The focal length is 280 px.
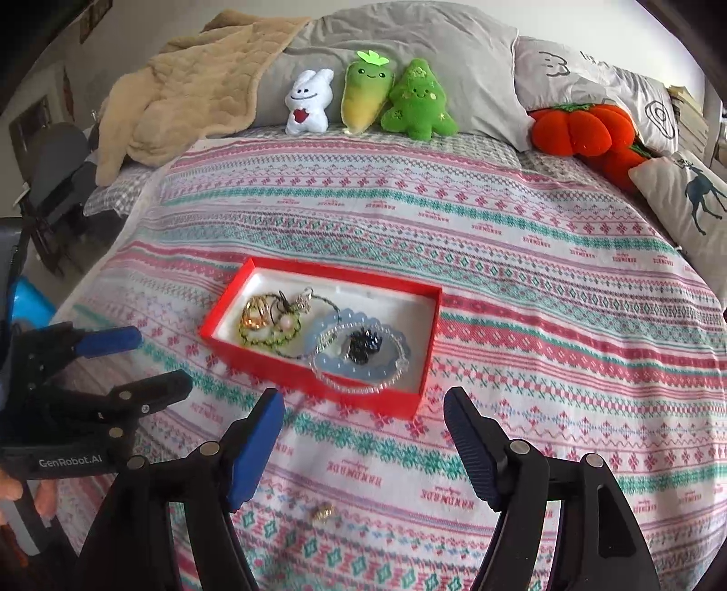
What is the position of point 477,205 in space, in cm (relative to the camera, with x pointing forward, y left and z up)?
(34.2, -15.6, 15.7)

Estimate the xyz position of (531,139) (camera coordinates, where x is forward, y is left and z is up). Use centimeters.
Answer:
(53.8, -44.9, 48.3)

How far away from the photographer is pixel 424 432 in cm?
20.2

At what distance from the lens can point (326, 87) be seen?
1.619ft

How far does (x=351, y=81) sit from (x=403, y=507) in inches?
28.61

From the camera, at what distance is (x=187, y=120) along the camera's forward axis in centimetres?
58.2

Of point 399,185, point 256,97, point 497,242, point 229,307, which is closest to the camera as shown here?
point 229,307

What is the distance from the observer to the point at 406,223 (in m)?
0.339

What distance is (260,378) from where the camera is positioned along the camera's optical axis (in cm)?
23.6

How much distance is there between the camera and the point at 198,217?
1.185 ft

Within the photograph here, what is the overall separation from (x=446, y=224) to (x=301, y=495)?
0.337 m

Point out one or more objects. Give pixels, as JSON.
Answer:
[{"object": "clear bead bracelet", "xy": [359, 386]}]

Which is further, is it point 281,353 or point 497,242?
point 497,242

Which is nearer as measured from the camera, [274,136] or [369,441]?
[369,441]

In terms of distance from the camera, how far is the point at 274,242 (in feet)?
1.061

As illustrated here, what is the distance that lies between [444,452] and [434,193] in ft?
1.072

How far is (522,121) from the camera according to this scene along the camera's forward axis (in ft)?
1.651

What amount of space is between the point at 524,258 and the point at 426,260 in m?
0.133
